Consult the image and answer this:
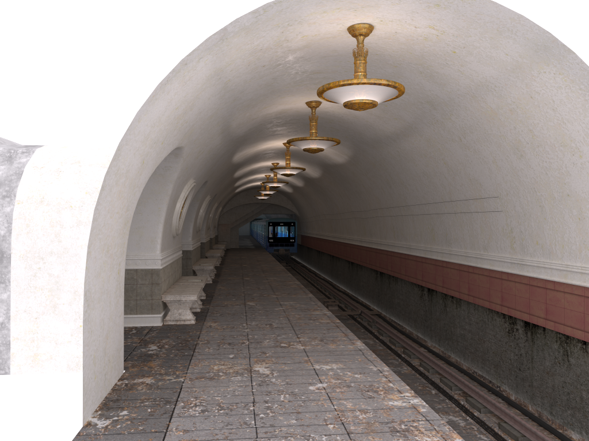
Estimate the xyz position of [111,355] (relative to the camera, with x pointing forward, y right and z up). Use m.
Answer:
(5.38, -1.93, -1.43)

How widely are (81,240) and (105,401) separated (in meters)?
1.95

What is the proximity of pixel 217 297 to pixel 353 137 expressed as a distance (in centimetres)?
490

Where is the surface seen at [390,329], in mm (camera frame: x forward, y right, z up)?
(12223, 2295, -2626)

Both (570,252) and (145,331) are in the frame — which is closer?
(570,252)

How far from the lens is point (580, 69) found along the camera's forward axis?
5.03 m

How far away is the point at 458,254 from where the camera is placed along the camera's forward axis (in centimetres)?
985

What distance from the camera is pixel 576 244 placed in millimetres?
6437

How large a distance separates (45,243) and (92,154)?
136 centimetres

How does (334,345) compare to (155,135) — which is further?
(334,345)

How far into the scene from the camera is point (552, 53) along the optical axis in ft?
16.8

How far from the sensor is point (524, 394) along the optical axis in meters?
7.83

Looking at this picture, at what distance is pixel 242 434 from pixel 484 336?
620 centimetres

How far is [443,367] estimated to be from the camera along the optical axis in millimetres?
9070

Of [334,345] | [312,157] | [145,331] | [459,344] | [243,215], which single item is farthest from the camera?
[243,215]

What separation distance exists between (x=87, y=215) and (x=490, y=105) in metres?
5.30

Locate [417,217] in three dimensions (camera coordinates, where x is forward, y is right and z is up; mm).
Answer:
(11914, 2882, 60)

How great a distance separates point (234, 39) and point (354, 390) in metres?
3.78

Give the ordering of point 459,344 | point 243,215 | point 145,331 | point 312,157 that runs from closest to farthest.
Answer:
point 145,331, point 459,344, point 312,157, point 243,215

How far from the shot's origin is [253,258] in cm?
2504

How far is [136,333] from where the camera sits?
26.6ft

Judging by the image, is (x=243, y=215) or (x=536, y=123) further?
(x=243, y=215)

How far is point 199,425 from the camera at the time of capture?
14.5 ft
